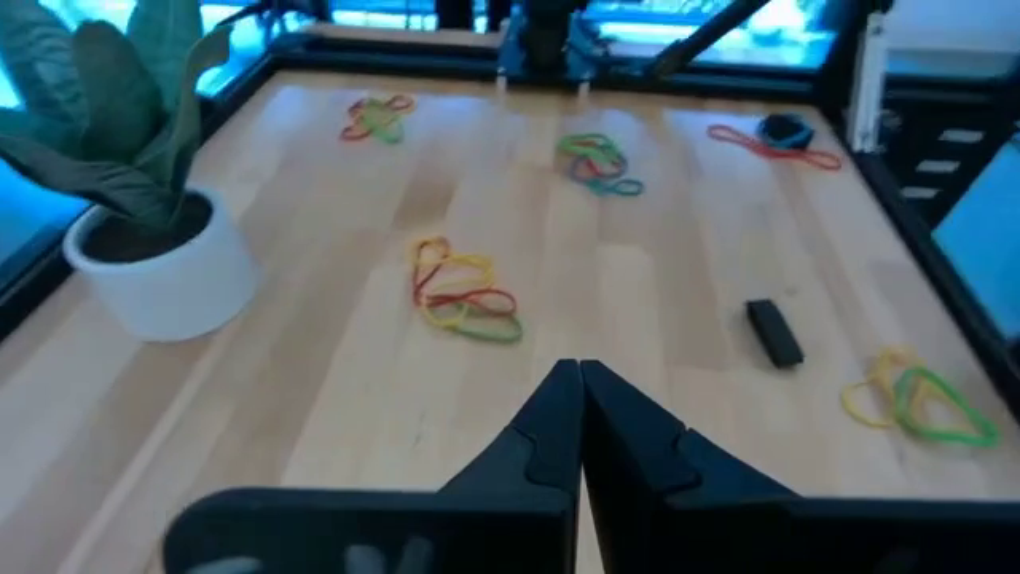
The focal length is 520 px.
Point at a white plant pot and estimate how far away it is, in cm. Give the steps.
Location: (176, 294)
Endpoints: (108, 307), (225, 210)
Size in pixels = sqrt((225 - 108)**2 + (307 - 210)**2) = 152 px
Physical size ~ 10.1 cm
Depth = focal length * physical size / size in pixels = 520 * 10.1 / 152 = 34.6 cm
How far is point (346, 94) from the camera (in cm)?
64.7
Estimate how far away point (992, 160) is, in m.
0.693
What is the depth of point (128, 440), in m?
0.318
